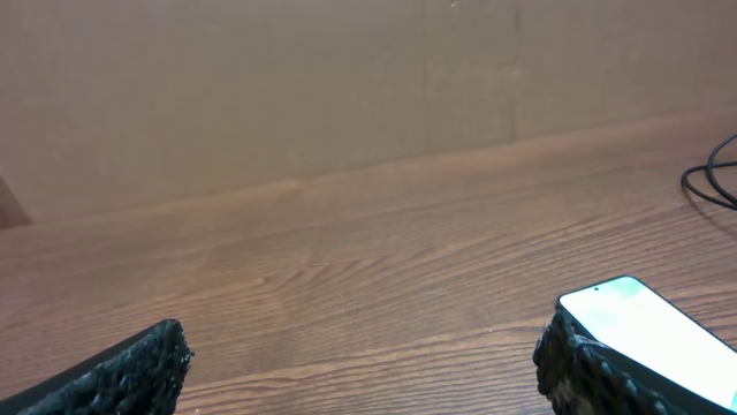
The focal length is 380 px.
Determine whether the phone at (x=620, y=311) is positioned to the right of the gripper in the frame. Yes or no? yes
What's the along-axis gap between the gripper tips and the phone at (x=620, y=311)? Approx. 6.0 inches.
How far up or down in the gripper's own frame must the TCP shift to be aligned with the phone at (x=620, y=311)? Down 5.0 inches.
